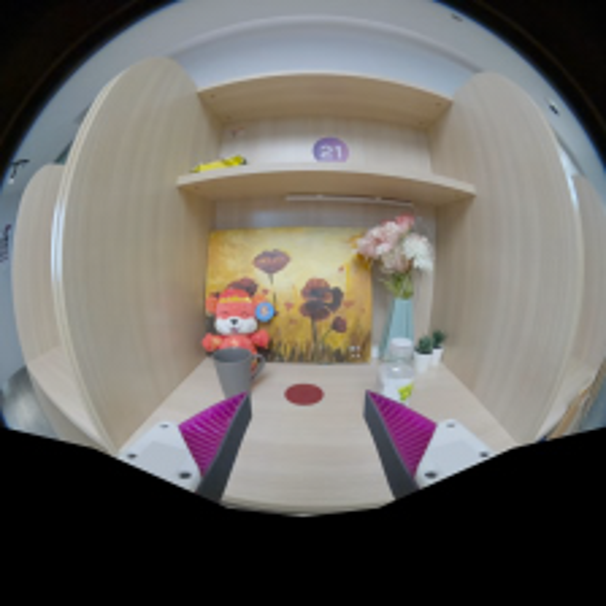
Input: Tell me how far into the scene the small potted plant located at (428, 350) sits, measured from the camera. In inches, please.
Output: 23 inches
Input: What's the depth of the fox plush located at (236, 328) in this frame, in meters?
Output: 0.58 meters
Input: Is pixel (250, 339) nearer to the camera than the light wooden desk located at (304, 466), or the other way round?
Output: The light wooden desk located at (304, 466)
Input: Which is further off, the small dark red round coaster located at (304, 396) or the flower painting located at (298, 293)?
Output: The flower painting
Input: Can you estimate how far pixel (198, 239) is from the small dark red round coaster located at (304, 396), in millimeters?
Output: 518 millimeters
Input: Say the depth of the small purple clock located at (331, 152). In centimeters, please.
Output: 63 centimeters
